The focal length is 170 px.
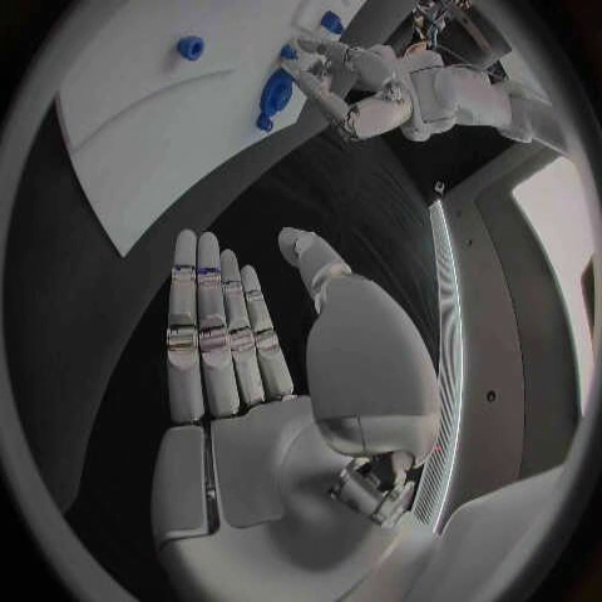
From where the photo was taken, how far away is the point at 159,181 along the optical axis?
0.396 ft

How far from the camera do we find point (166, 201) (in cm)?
14.6

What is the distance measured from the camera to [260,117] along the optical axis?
0.19 meters

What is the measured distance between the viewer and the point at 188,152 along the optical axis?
0.13 meters

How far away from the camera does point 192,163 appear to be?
0.15 m

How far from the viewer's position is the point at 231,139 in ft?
0.60

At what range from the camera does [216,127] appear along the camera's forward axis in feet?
0.47

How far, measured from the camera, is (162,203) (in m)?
0.14
